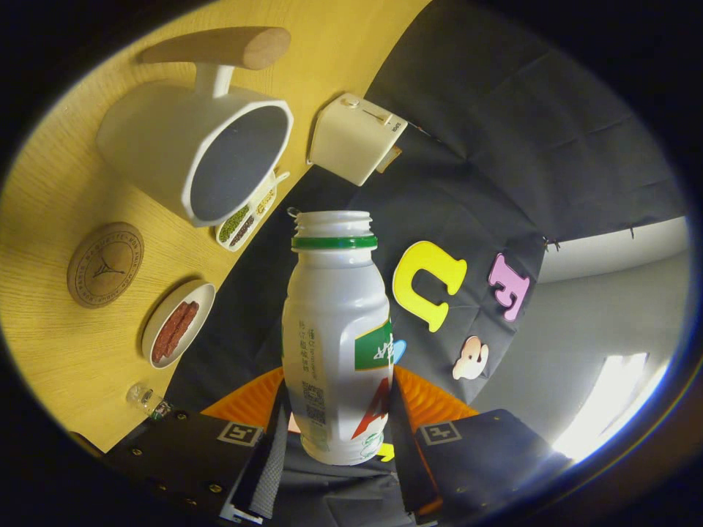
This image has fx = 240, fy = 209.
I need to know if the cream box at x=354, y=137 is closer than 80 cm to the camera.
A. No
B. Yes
B.

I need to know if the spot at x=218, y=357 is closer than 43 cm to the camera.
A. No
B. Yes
A.

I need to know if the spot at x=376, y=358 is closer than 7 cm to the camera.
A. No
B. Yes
A.

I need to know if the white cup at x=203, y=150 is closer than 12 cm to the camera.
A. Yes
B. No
A.

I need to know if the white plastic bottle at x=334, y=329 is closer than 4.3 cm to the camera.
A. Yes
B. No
B.

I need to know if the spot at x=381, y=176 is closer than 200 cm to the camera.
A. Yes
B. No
A.

